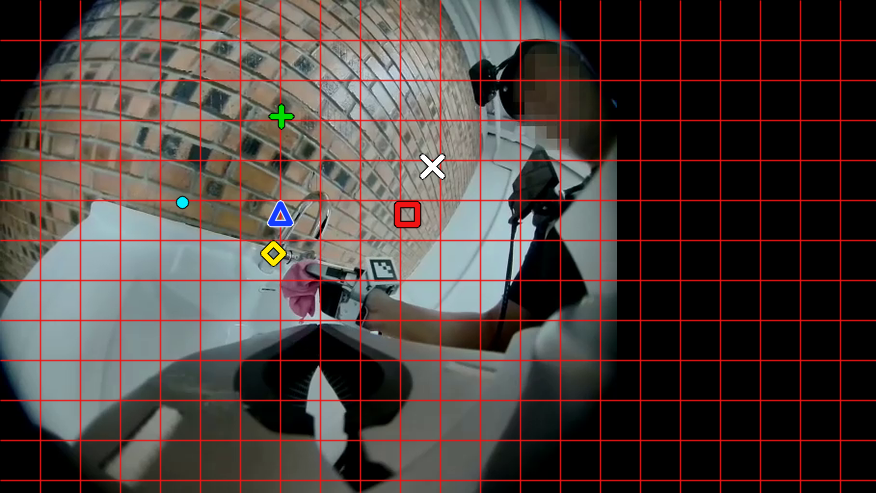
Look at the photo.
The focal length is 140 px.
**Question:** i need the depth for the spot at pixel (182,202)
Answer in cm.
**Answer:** 27.4 centimeters

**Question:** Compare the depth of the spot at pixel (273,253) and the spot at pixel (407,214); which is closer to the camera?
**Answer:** the spot at pixel (273,253)

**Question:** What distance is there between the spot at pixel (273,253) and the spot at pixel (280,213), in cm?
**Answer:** 11.9 centimeters

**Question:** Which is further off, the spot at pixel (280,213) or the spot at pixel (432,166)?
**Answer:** the spot at pixel (432,166)

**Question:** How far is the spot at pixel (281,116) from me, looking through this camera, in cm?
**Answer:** 26.1 centimeters

